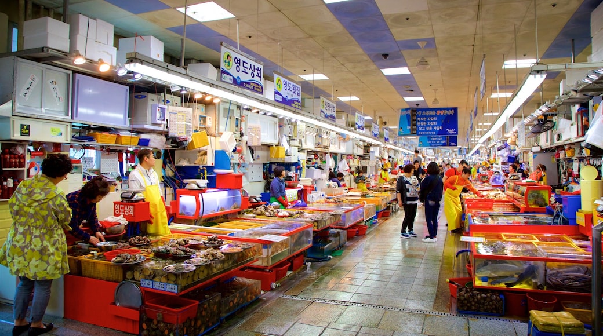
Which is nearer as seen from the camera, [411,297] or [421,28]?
[411,297]

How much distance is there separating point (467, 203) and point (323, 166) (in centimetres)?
788

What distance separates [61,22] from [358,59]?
6767 mm

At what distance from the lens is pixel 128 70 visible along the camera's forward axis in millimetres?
6211

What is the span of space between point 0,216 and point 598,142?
27.3 feet

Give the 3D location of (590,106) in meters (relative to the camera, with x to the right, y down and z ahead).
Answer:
(5.24, -1.11, 6.80)

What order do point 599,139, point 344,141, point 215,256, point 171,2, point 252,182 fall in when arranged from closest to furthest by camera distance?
point 215,256, point 599,139, point 171,2, point 252,182, point 344,141

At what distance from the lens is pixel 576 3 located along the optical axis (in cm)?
652

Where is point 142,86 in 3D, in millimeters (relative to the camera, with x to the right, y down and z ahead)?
(-3256, -1673, 7703)

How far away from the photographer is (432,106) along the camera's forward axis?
1769 centimetres

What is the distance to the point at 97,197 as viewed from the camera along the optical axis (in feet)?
14.3

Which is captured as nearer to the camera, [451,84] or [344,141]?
[451,84]

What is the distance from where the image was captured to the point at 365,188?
47.4 ft

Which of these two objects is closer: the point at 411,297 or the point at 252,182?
the point at 411,297

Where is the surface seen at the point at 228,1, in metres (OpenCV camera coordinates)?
(-1.28, -2.92, 6.58)

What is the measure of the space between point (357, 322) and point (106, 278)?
2769 mm

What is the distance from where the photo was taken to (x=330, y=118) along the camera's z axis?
1088 cm

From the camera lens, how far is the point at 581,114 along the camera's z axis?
7.21 meters

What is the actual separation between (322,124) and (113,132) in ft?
16.8

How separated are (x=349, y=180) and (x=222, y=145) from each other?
10.5 m

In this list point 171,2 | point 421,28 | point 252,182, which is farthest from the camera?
point 252,182

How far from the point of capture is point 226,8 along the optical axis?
6.93m

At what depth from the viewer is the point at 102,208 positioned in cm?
691
